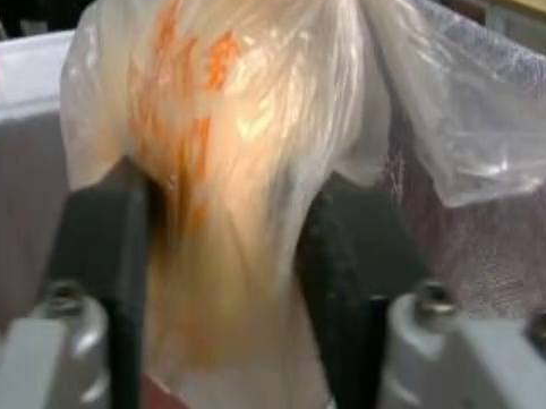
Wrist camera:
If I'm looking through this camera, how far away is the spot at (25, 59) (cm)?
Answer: It's roughly 27.7 cm from the lens.
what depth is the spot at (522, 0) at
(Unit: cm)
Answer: Somewhere near 116.5 cm.
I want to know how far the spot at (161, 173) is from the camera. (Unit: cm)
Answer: Approximately 11.4 cm.
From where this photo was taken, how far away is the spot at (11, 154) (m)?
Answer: That's 0.267 m.
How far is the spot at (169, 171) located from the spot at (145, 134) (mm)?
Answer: Around 8 mm.
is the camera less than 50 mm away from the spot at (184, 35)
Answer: no
